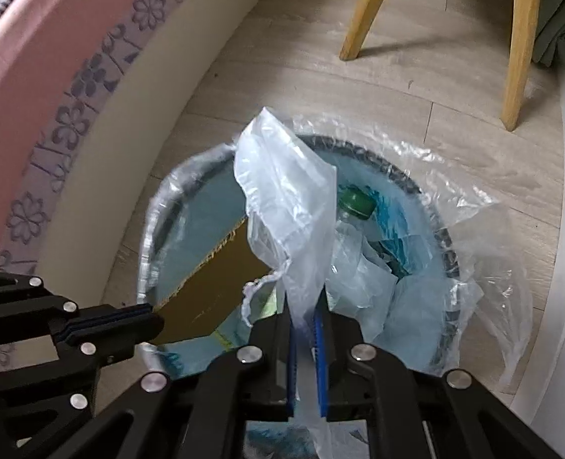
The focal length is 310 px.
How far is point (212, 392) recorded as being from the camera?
0.064 meters

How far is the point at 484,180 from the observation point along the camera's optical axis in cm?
47.9

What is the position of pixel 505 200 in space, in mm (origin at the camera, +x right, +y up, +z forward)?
(418, 52, 462)

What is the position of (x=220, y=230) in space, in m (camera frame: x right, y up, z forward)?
(-0.058, -0.001, 0.287)

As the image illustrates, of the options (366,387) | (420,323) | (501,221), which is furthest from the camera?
(420,323)

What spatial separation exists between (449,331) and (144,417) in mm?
188

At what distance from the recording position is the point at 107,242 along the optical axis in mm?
574

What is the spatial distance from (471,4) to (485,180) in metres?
0.573

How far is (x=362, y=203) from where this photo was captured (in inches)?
10.13

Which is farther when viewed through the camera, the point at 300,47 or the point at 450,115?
the point at 300,47

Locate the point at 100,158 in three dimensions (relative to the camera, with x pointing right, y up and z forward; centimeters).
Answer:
(-33.6, 12.6, 47.7)

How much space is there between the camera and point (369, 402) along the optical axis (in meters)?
0.065

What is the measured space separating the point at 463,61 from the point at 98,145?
785 millimetres

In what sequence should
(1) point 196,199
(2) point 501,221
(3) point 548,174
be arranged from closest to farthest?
(2) point 501,221, (1) point 196,199, (3) point 548,174

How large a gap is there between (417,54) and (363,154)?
54.6cm

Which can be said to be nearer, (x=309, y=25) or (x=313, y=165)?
(x=313, y=165)

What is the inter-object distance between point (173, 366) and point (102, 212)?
0.440m

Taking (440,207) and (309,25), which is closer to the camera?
(440,207)

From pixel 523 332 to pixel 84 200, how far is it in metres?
0.658

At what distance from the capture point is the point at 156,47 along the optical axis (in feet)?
1.567

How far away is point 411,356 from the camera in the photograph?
19.6cm

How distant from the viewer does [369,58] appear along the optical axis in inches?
22.88

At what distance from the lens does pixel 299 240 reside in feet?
0.309
